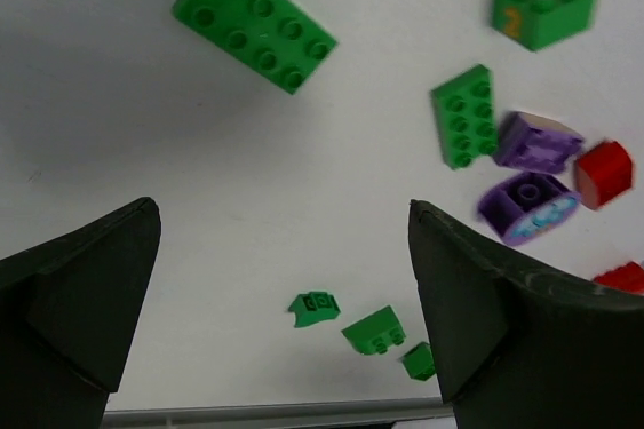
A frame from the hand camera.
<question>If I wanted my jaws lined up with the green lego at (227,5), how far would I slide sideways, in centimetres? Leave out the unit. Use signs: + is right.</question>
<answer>-2.2</answer>
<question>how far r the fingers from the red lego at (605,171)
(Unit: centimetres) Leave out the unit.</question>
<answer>29.8</answer>
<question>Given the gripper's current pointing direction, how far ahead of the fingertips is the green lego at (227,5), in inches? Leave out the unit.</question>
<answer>2.8</answer>
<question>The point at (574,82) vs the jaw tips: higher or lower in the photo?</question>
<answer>higher</answer>
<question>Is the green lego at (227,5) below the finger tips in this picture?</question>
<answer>no</answer>
